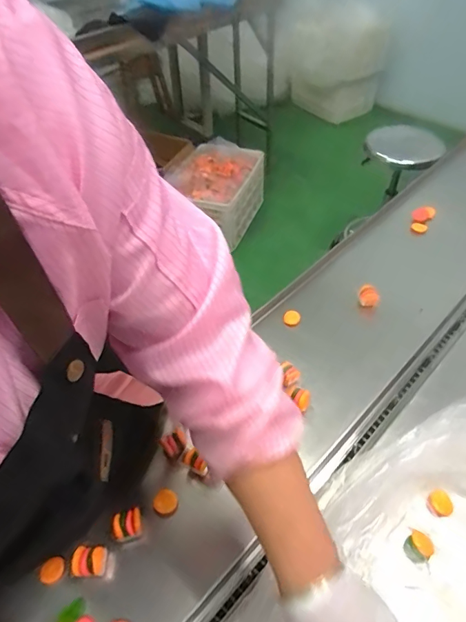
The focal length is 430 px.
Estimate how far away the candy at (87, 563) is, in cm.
48.2
